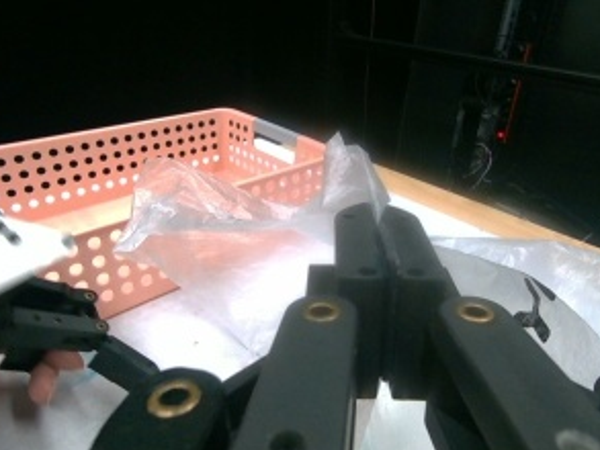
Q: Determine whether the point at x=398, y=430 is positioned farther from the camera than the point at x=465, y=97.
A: no
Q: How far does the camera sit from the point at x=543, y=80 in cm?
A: 98.0 cm
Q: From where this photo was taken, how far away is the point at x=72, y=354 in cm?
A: 25.9 cm
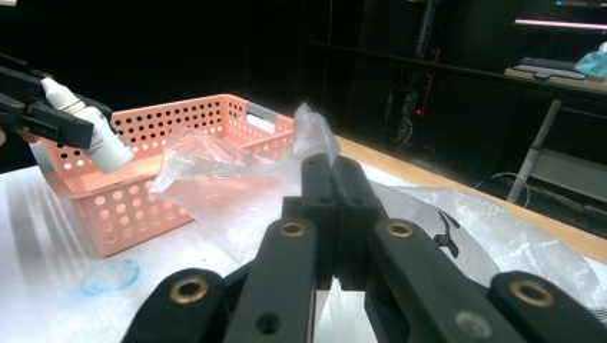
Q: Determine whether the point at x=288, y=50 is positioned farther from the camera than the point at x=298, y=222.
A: yes
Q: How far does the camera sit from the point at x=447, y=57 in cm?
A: 185.1 cm
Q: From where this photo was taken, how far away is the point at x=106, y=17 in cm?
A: 90.3 cm
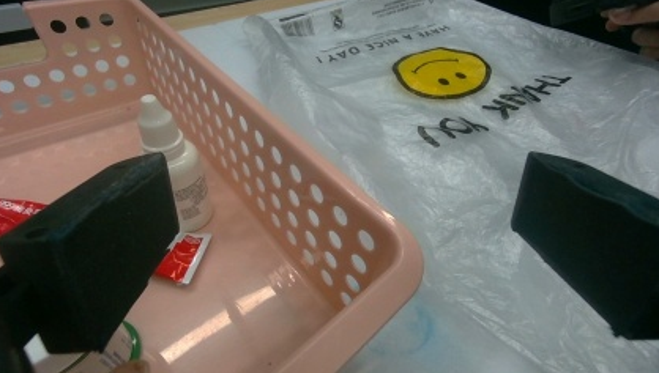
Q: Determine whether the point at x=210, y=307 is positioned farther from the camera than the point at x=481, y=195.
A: no
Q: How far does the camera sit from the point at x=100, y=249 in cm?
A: 5.9 cm
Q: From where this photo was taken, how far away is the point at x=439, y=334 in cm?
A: 17.8 cm
